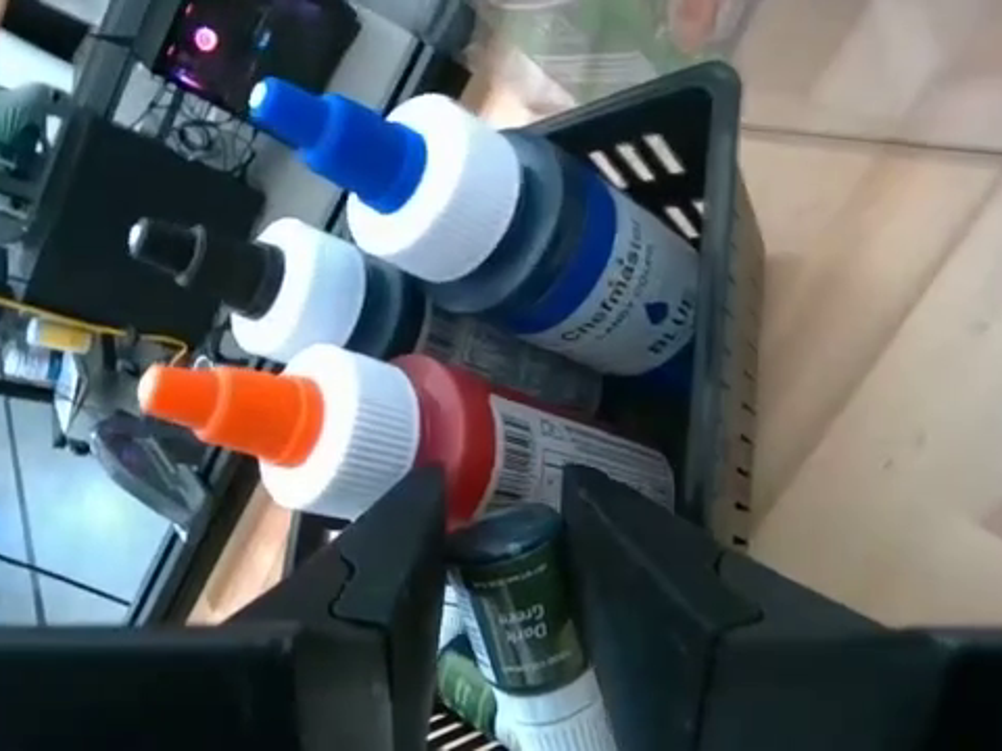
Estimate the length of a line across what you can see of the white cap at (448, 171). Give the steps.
True size ≈ 2.5 cm
Endpoints: (403, 268), (474, 117)
Size in pixels = √((474 − 403)² + (268 − 117)²) = 167 px
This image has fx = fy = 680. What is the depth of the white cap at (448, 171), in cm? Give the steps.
Depth = focal length × true size / size in pixels = 680 × 2.5 / 167 = 10.2 cm
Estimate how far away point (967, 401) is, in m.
0.13
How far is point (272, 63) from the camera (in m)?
2.04
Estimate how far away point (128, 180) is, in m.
2.04
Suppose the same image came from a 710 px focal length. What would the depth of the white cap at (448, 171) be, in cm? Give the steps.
Depth = focal length × true size / size in pixels = 710 × 2.5 / 167 = 10.6 cm
